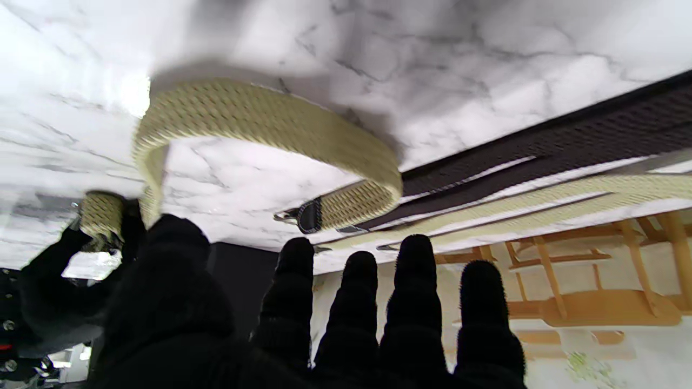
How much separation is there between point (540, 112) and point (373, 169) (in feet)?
0.323

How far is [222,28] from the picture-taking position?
11.5 cm

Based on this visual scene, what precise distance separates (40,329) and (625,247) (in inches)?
30.47

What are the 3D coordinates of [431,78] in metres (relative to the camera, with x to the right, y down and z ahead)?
(0.043, -0.061, 0.140)

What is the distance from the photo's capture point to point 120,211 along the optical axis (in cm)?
27.0

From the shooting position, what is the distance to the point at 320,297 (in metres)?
0.871

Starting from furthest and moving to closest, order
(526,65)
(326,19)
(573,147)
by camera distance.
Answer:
(573,147) → (526,65) → (326,19)

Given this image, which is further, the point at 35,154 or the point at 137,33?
the point at 35,154

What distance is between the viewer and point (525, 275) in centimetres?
55.6

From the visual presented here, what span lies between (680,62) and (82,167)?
0.360 meters

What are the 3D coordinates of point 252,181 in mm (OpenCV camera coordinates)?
(-72, -21, 244)

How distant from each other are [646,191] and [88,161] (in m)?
0.423

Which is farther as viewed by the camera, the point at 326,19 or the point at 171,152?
the point at 171,152

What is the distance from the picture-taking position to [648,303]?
1.470ft

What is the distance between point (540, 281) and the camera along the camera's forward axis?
539 millimetres

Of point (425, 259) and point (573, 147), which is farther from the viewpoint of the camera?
point (573, 147)

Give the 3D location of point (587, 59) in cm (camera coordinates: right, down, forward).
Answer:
(11.1, -6.6, 13.0)

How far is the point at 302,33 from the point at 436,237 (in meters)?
0.356

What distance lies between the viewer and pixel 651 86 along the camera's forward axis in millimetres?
145

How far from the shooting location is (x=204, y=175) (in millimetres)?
234

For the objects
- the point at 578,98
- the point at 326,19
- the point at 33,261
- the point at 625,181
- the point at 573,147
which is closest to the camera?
the point at 326,19

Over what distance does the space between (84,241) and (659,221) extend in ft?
2.569

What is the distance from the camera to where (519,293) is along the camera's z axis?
553mm
